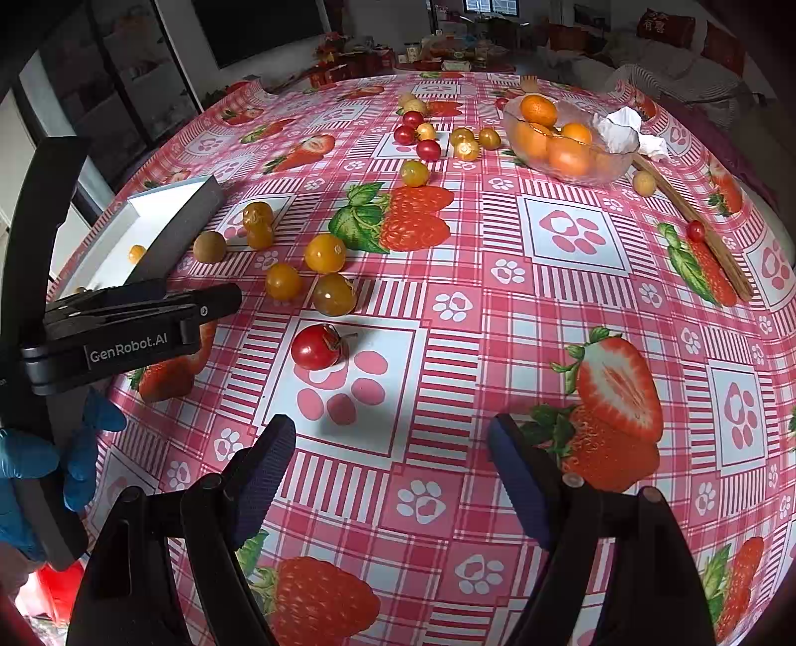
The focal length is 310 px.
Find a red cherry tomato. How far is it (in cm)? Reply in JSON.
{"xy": [316, 348], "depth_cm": 13.1}
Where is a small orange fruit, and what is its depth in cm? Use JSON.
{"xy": [537, 108], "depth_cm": 18.9}
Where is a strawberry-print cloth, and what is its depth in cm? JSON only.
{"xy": [391, 492], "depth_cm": 11.4}
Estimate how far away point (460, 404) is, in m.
0.128
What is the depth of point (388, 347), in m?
0.148
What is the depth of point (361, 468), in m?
0.120
